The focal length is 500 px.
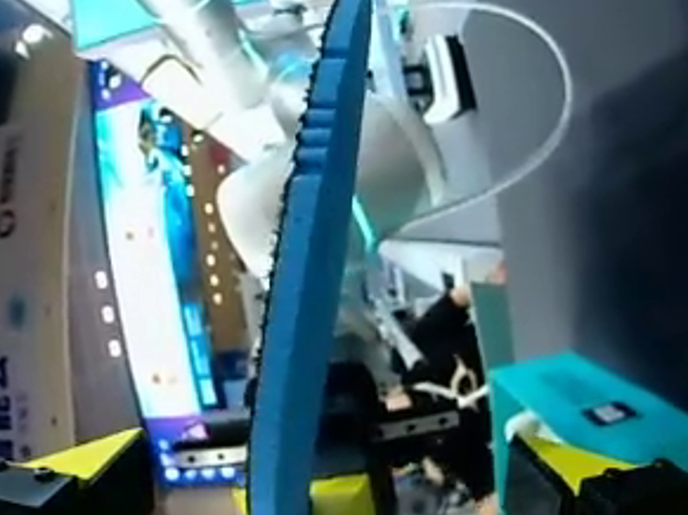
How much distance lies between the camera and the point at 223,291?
6034mm

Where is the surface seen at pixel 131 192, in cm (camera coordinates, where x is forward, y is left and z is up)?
(586.4, 267.1, 81.6)

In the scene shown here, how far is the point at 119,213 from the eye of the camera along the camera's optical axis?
5.882 m

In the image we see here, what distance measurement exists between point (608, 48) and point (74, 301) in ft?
20.195

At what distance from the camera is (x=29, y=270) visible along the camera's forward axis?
4.629 m

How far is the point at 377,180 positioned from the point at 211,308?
5.925 metres

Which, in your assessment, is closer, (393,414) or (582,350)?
(393,414)

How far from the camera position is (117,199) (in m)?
5.870

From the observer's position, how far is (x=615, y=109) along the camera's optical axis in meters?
0.485

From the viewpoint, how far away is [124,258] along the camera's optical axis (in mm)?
5917

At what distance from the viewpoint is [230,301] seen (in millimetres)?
6049

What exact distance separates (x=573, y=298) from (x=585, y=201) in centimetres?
15.9

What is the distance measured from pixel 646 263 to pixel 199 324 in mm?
6011

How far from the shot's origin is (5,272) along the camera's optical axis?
460.2 centimetres

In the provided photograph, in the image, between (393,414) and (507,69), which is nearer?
(393,414)

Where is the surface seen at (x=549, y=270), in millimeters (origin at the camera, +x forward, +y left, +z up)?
(776, -338, -22)
